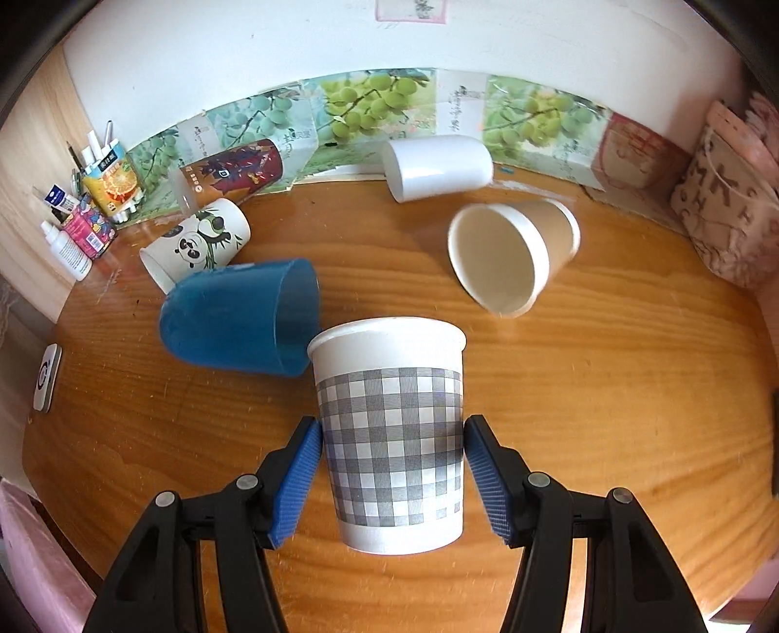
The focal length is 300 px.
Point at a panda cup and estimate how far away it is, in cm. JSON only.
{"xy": [197, 244], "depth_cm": 18.3}
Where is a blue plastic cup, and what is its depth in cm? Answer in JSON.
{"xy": [234, 319], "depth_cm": 14.3}
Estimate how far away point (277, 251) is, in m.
0.238
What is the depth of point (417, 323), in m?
0.104
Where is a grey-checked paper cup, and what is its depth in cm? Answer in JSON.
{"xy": [392, 434], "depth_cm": 9.7}
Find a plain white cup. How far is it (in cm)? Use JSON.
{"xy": [438, 166], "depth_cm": 21.8}
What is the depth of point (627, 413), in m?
0.160
